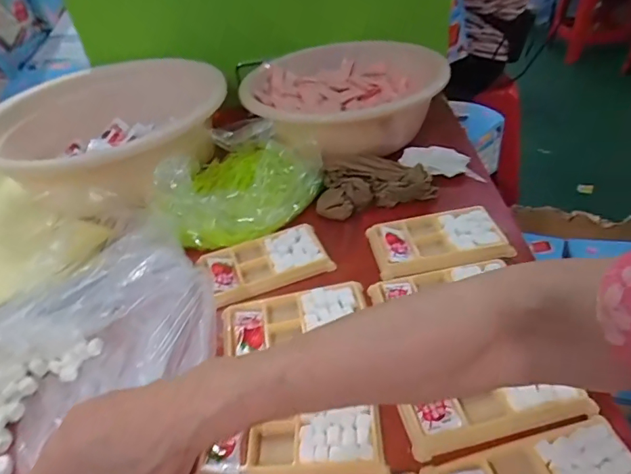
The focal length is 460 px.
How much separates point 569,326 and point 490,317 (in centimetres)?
4.0

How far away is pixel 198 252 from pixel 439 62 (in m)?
0.45

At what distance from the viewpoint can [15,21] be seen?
879 mm

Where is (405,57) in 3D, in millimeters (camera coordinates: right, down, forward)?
(135, -269, 693)

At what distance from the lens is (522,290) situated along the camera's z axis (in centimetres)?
26.0

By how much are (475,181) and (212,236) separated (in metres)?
0.33

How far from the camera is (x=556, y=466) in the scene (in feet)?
1.00

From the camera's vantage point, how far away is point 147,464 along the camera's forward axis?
0.828 feet

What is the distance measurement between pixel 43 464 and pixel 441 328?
236mm

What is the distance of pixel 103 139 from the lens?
0.76m

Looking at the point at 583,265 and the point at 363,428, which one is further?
the point at 363,428

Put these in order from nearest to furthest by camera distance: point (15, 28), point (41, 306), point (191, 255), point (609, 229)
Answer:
point (41, 306)
point (191, 255)
point (15, 28)
point (609, 229)

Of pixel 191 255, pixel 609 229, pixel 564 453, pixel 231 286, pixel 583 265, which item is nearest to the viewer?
pixel 583 265

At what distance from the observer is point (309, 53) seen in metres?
0.73

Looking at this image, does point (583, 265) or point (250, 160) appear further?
point (250, 160)

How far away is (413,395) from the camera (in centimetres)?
28.4

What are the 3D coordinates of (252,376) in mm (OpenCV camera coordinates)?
(-36, 80, 264)

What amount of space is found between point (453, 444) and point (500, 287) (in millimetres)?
135

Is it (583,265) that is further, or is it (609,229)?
(609,229)

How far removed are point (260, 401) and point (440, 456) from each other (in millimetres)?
148

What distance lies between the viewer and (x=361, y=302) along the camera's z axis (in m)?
0.44

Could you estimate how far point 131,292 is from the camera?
42.4 cm

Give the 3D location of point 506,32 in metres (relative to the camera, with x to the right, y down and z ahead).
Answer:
(0.485, -0.518, 1.175)
